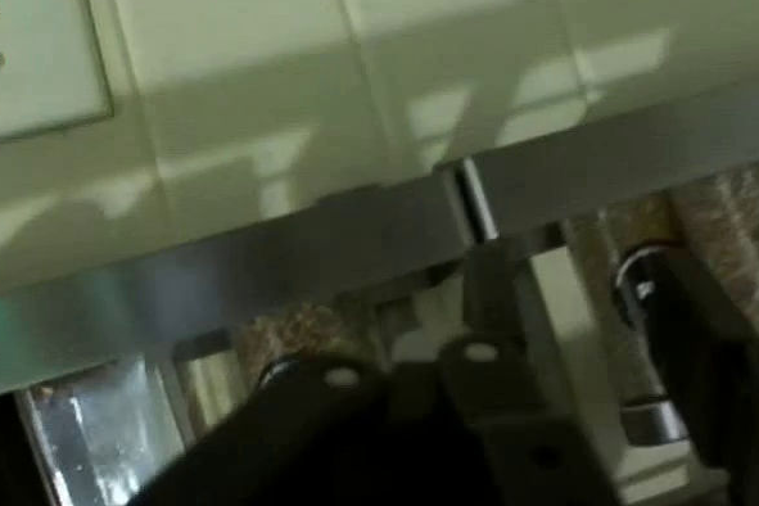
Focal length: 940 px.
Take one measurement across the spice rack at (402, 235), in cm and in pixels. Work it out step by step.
True size ≈ 2.6 cm
Opposite edges: (388, 186), (413, 275)
Apparent size = √((413 − 388)² + (275 − 186)²) = 92 px
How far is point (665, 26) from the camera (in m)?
0.379
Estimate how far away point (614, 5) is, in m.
0.378
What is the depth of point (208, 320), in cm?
24.8
